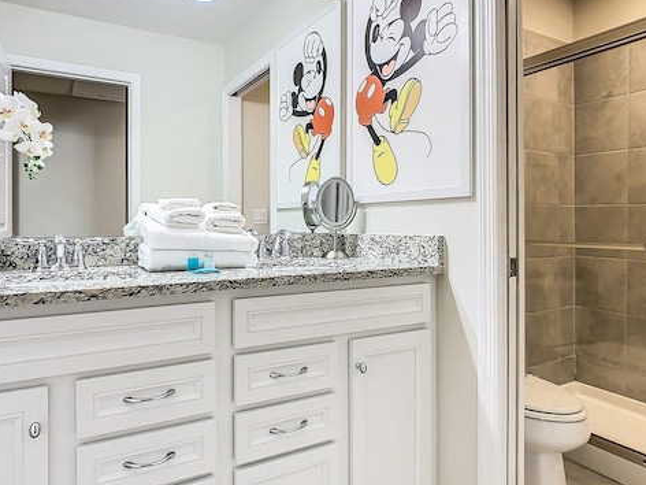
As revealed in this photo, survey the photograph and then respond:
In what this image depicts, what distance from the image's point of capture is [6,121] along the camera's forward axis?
1218 mm

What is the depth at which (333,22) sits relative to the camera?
1997 millimetres

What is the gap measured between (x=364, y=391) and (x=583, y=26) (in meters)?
2.52

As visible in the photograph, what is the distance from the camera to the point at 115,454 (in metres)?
1.01

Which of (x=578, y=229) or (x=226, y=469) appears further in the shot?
(x=578, y=229)

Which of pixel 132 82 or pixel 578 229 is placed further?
pixel 578 229

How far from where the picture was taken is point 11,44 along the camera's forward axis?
53.5 inches

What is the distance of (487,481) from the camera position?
1454 mm

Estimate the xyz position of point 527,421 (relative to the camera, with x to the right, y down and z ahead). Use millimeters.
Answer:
(734, 646, 1733)

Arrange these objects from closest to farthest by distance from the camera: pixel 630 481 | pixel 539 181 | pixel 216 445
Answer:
pixel 216 445, pixel 630 481, pixel 539 181

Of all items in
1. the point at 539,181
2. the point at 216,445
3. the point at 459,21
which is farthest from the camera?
the point at 539,181

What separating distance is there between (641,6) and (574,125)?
24.8 inches

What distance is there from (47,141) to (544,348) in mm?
2666

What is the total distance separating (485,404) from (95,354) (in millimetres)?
1146

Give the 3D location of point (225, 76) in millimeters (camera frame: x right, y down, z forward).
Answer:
(-398, -673, 1789)

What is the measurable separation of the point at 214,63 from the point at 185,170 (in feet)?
1.46

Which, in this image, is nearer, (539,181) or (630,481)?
(630,481)

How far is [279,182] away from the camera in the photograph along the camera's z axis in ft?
6.50

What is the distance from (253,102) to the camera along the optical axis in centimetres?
190

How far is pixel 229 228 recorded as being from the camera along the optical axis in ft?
4.96

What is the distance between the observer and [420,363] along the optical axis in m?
1.55

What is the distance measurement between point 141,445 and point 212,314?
1.12 ft

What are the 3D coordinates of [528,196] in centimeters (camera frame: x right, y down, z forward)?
(111, -25, 258)
